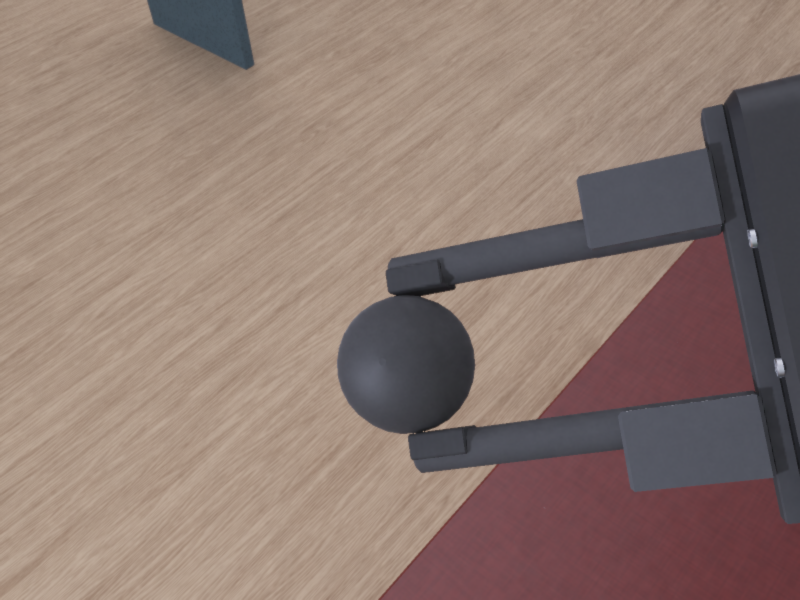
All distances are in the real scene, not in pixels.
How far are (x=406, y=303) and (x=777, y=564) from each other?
370 millimetres

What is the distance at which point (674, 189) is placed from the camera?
0.724 ft

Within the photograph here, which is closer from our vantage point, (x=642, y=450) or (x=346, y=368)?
(x=642, y=450)

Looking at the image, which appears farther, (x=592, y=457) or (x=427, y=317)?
(x=592, y=457)

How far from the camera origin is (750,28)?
2227 mm

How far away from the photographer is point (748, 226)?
21.7cm

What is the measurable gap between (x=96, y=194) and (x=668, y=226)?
1.816 m

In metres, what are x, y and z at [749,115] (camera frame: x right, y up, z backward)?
(0.091, 0.048, -0.210)

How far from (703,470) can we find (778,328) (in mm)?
42

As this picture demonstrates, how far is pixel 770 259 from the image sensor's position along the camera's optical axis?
0.205 meters

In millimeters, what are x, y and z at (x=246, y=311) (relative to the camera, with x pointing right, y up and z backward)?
(-303, -23, -1586)

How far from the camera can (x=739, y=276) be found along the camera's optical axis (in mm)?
216

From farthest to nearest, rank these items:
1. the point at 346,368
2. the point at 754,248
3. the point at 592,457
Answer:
1. the point at 592,457
2. the point at 346,368
3. the point at 754,248

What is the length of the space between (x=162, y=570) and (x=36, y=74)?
1.560 meters

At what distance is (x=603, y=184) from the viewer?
0.227 m

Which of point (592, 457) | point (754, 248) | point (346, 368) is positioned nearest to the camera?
point (754, 248)

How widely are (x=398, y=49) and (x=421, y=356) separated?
6.949 ft

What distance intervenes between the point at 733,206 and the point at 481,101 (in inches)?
74.28

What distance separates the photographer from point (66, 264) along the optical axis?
1.696m

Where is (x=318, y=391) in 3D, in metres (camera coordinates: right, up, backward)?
(-0.147, -0.165, -1.447)

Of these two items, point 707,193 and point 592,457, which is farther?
point 592,457

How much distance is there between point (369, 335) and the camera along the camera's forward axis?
0.767 ft

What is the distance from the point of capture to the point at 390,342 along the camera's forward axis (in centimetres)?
23.0
